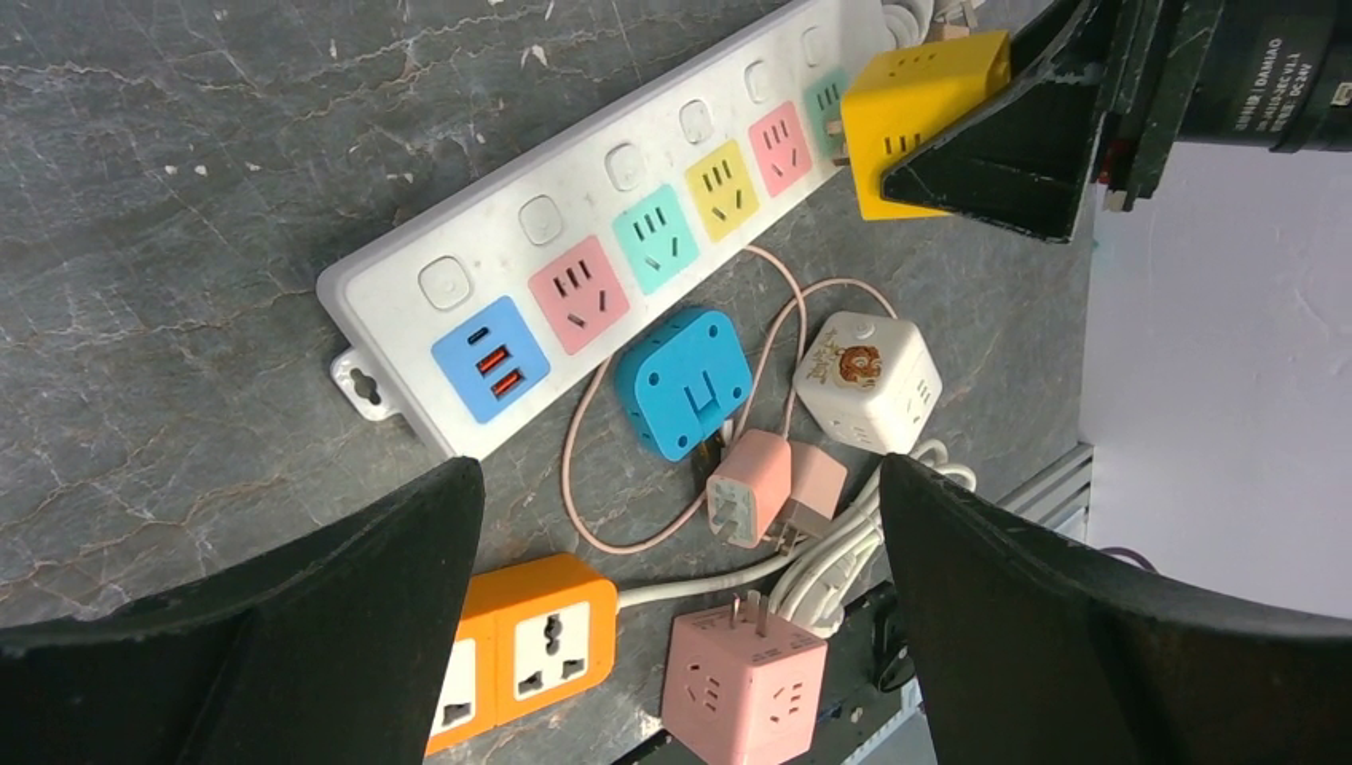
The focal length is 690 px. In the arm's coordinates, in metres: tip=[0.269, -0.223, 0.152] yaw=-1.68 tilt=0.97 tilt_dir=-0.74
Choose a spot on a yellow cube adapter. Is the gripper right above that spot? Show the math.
Yellow cube adapter: pixel (922, 83)
Going straight down, the gripper lands at: (463, 402)
Offset right in the image ~ 0.168 m
Offset up in the image ~ 0.118 m
Image right, in the arm's axes = (cos(yaw), sin(yaw)) = (cos(-1.68), sin(-1.68)) = (-0.109, -0.994)
Image up, in the arm's axes = (-sin(yaw), cos(yaw)) = (0.994, -0.109)
Move = offset right * image right + offset up * image up = 0.168 * (-0.109, -0.994) + 0.118 * (0.994, -0.109) = (0.099, -0.180) m
New position = tip + move = (0.269, -0.223) + (0.099, -0.180) = (0.368, -0.403) m
Length of the move = sqrt(0.099**2 + (-0.180)**2) = 0.205 m
Lined up (within 0.02 m)? 0.205 >= 0.02, so no
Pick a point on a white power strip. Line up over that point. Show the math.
White power strip: pixel (504, 290)
Going straight down, the gripper lands at: (463, 402)
Offset right in the image ~ 0.016 m
Offset up in the image ~ 0.037 m
Image right, in the arm's axes = (cos(yaw), sin(yaw)) = (cos(-1.68), sin(-1.68)) = (-0.109, -0.994)
Image up, in the arm's axes = (-sin(yaw), cos(yaw)) = (0.994, -0.109)
Move = offset right * image right + offset up * image up = 0.016 * (-0.109, -0.994) + 0.037 * (0.994, -0.109) = (0.035, -0.020) m
New position = tip + move = (0.269, -0.223) + (0.035, -0.020) = (0.304, -0.243) m
Length of the move = sqrt(0.035**2 + (-0.020)**2) = 0.040 m
Lined up before moving (within 0.02 m)? 0.040 >= 0.02, so no
